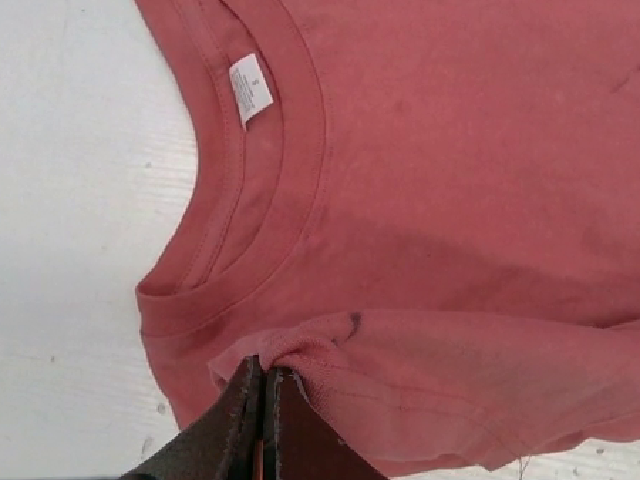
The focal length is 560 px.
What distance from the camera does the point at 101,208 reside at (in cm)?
27.9

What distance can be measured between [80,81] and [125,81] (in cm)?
2.4

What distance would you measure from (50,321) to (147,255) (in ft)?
0.201

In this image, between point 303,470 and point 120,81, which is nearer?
point 303,470

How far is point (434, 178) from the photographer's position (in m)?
0.275

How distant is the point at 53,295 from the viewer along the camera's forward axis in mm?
278

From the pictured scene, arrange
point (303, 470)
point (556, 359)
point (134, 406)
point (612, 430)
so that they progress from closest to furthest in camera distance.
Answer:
point (303, 470)
point (556, 359)
point (612, 430)
point (134, 406)

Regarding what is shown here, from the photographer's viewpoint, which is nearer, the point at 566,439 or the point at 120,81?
the point at 566,439

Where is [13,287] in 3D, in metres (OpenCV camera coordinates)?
(-0.159, 0.024, 0.279)

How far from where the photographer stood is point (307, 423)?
9.5cm

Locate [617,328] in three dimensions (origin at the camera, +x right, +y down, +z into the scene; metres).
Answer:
(0.138, 0.041, 0.257)

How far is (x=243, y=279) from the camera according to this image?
270 millimetres

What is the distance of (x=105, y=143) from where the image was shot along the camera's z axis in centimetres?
28.1

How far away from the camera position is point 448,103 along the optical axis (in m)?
0.277

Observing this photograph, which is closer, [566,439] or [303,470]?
[303,470]

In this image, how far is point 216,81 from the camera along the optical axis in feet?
0.910

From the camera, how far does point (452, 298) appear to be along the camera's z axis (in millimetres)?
272

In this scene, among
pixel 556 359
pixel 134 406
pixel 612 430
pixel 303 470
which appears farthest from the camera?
pixel 134 406

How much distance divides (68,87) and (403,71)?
169 millimetres

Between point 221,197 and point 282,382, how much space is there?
6.68 inches

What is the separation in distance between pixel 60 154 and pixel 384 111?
166 mm

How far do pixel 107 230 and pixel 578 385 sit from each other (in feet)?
0.755

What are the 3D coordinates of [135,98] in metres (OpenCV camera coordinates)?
(-0.093, -0.071, 0.281)
